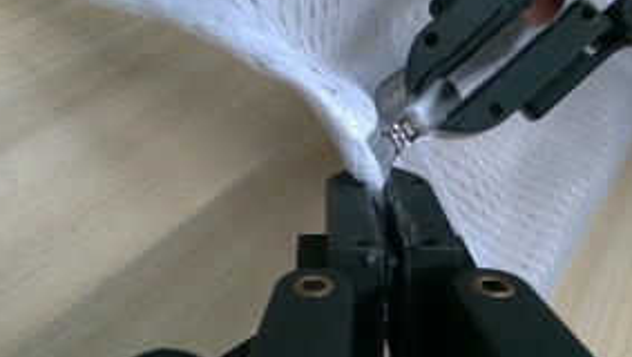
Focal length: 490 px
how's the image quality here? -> it's a bit soft and low-res, but the lighting is good enough to make things out.
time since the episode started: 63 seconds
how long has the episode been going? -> 63 seconds
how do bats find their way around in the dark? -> most bats use echolocation, making high-pitched sounds and listening for the echoes.
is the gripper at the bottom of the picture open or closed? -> closed, pinching some fabric
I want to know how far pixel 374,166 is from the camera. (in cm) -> ~9.5cm.
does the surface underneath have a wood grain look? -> yes, it does
